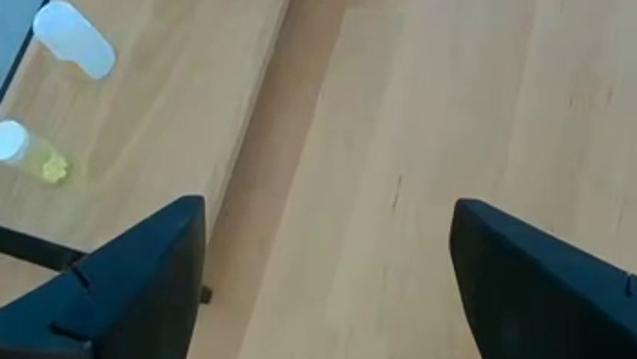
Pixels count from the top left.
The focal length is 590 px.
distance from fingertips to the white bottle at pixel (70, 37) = 337 millimetres.
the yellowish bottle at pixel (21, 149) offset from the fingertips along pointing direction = 246 millimetres.
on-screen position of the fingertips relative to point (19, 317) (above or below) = Above.
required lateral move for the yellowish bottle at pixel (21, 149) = Left.
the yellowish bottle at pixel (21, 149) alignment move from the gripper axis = Left: 171 millimetres, down: 84 millimetres.
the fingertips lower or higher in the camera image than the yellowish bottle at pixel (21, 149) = Lower.
